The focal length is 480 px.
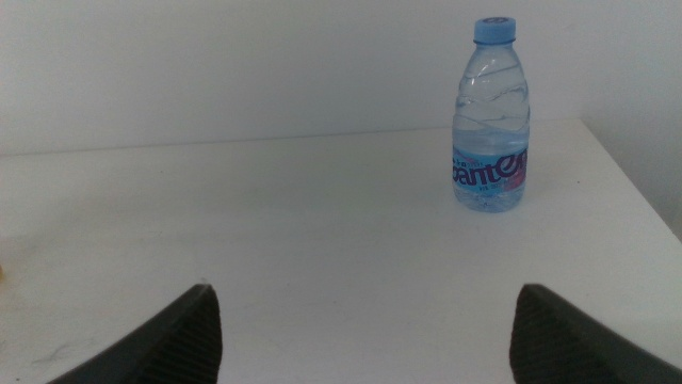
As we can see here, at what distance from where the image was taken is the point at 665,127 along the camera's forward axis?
0.601 metres

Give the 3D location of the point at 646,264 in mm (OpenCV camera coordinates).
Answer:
(231, 55, 367)

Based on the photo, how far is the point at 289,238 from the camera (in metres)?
0.444

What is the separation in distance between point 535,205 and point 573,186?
55 millimetres

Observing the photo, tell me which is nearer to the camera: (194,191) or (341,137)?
(194,191)

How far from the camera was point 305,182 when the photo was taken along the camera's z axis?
20.83 inches

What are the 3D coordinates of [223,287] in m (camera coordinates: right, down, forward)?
(-0.096, 0.078, 0.392)

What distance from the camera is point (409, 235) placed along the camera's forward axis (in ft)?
1.412

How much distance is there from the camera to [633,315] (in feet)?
1.064

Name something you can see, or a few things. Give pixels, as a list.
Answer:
- water bottle (490, 117)

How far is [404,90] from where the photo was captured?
0.607 metres

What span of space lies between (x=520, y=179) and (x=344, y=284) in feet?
0.603

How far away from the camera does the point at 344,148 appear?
593 mm

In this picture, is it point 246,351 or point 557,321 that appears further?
point 246,351

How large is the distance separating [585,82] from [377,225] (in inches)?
13.13

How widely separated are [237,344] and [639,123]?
55.0cm

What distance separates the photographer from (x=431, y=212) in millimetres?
459
